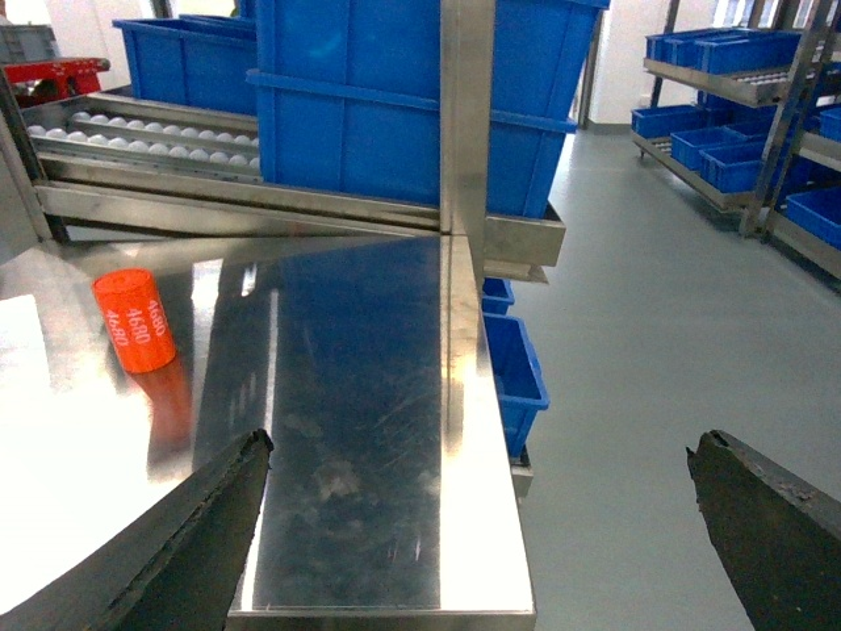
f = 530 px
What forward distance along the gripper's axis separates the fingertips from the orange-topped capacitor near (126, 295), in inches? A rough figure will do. 12 in.
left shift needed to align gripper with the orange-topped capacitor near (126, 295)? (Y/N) Y.
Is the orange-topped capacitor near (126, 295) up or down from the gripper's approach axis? Down.
